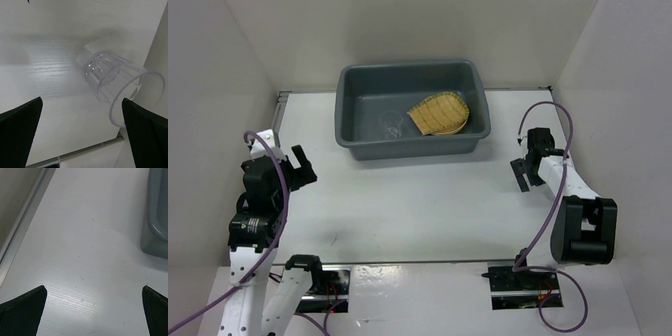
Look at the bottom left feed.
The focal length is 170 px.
Could you tell me how far to the left or right the bin at pixel x=163, y=240 is from the fingers (cm)? A rough figure will do.
12 centimetres right
please estimate depth for the bin at pixel x=163, y=240
Give it in cm. A rough figure will do.
30 centimetres
